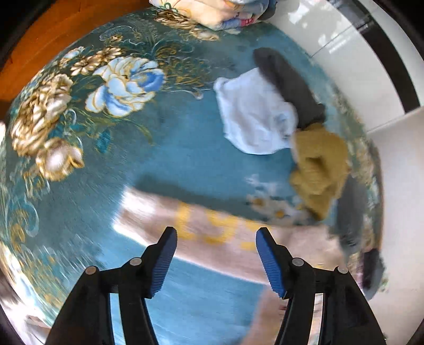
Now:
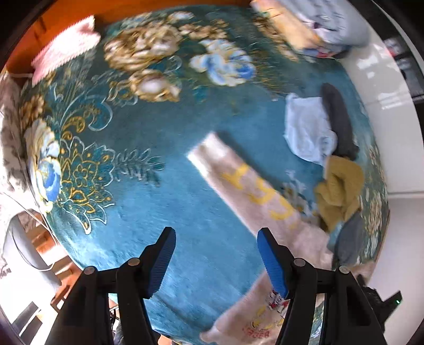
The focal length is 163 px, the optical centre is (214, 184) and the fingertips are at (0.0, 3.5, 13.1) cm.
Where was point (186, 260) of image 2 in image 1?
[175, 326]
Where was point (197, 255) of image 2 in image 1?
[182, 318]
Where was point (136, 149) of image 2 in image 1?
[69, 242]
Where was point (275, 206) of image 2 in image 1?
[243, 236]
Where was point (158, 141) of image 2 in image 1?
[82, 226]
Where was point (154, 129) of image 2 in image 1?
[74, 213]
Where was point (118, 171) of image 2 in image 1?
[67, 270]
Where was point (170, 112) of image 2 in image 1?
[81, 183]
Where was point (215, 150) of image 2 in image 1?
[140, 208]
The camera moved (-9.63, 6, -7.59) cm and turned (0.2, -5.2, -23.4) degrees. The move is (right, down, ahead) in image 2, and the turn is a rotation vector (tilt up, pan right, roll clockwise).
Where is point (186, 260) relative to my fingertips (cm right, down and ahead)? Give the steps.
In image 1: (175, 326)
Lens distortion: too large to triangulate
Estimated depth ≈ 29.5 cm
Right of the camera ≈ -5.6 cm
Down from the camera ≈ 15.0 cm
Offset = (right, down, depth) - fingertips = (-5.6, 15.0, 29.5) - (0.0, 3.5, 13.1) = (-5.6, 11.5, 16.4) cm
Between the fingers? no
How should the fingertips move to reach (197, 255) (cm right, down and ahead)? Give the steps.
In image 1: (182, 318)
Lens distortion: too large to triangulate
Estimated depth ≈ 30.3 cm
Right of the camera ≈ -3.5 cm
Down from the camera ≈ 14.3 cm
Offset = (right, down, depth) - fingertips = (-3.5, 14.3, 30.3) - (0.0, 3.5, 13.1) = (-3.5, 10.8, 17.2) cm
Between the fingers? no
